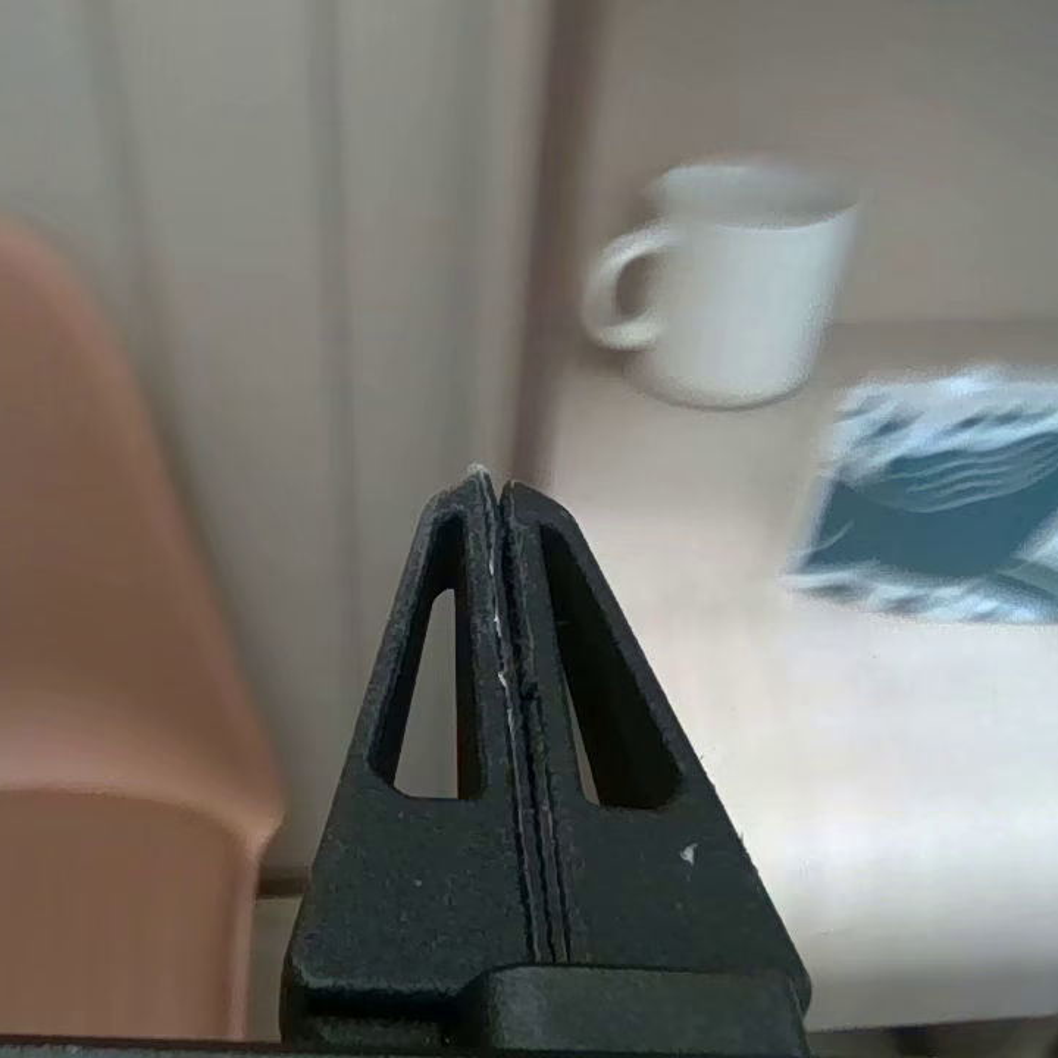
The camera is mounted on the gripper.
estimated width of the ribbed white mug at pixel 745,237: 11.6 centimeters
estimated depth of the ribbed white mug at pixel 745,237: 43.6 centimeters
